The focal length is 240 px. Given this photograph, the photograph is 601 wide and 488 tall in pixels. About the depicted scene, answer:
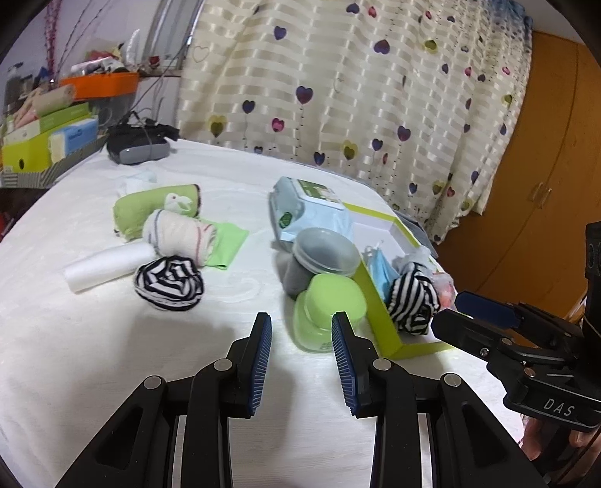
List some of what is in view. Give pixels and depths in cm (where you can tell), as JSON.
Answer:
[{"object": "green rolled cloth", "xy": [146, 207], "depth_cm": 22.3}, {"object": "black-and-white striped sock ball", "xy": [169, 282], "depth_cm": 18.7}, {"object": "white roll", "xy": [107, 265], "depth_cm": 16.4}, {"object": "green jar", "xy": [331, 311]}, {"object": "cream rolled towel", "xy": [181, 236], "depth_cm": 20.7}, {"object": "white-covered table", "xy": [87, 343]}]

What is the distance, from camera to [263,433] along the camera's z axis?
12.9 centimetres

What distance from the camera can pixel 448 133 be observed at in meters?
0.788

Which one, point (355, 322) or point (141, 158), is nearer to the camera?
point (355, 322)

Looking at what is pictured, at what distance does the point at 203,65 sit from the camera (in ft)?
1.592

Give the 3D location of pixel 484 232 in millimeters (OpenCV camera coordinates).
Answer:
(844, -68, 857)

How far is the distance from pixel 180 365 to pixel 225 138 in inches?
27.45

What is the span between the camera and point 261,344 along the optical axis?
0.092 meters

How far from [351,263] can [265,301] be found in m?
0.093

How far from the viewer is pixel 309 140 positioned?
30.11 inches

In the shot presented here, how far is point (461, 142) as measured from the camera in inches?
32.15

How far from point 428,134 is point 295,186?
798mm

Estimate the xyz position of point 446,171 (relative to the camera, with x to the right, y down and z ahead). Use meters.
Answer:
(0.663, -0.341, 0.902)

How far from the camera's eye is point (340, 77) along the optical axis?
2.008ft

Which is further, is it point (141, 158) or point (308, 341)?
point (141, 158)

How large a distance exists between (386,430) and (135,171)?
19.59 inches

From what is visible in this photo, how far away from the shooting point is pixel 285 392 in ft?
0.529

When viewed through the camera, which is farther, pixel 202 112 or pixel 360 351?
pixel 202 112
